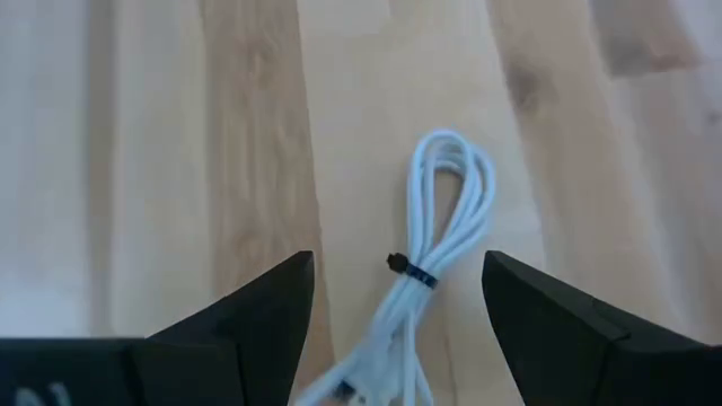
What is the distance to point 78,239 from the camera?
15.8 centimetres

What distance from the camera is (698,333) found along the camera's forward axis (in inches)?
5.24

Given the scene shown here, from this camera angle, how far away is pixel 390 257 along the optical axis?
0.14 meters

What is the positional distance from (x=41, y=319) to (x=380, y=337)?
0.466ft

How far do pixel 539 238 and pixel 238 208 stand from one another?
12.5 cm

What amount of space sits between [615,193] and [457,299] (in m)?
0.08

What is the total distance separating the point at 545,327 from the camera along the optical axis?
0.246 feet

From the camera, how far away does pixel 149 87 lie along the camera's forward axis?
0.17 meters

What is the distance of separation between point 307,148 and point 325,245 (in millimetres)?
44

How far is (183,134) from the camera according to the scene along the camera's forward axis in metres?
0.17

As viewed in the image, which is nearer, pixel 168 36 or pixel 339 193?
pixel 339 193

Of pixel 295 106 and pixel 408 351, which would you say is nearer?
pixel 408 351

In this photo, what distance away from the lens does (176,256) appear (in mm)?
153

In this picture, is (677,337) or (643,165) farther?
(643,165)

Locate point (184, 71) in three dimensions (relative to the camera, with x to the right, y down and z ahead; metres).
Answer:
(-0.088, -0.064, 0.175)

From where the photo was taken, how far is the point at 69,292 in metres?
0.15

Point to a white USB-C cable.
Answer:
(443, 230)

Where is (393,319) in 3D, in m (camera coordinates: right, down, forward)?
(0.010, 0.042, 0.135)
